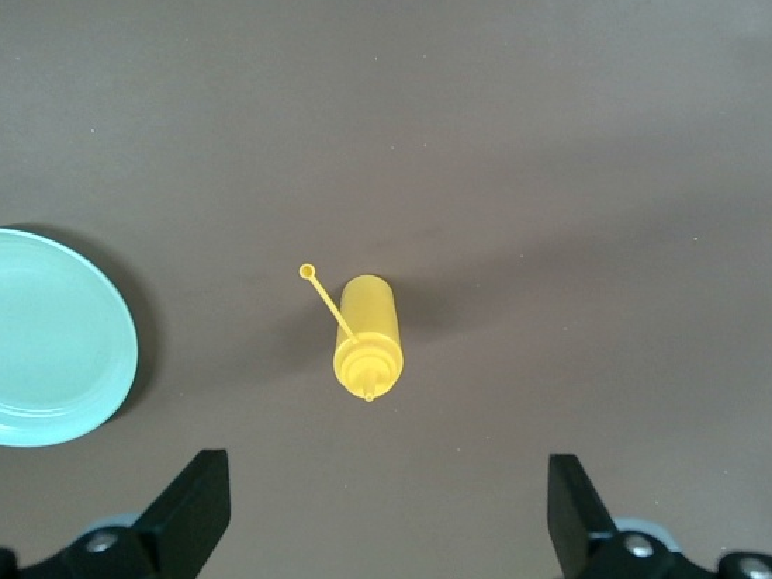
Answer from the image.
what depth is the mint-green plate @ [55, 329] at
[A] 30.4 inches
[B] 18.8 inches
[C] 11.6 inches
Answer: [B]
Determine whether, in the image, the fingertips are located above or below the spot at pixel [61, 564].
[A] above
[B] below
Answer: [A]
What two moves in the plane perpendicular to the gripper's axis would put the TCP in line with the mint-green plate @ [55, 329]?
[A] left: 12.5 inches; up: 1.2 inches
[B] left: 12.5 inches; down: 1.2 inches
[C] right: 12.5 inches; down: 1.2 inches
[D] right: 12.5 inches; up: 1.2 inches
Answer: [B]
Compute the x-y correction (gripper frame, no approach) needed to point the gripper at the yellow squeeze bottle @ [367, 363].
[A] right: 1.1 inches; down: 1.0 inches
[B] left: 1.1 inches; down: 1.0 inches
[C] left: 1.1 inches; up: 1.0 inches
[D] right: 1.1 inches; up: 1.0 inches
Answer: [B]
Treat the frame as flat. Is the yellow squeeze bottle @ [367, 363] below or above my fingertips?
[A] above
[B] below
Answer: [A]
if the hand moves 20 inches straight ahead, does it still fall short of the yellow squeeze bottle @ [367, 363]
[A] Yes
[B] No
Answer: [B]
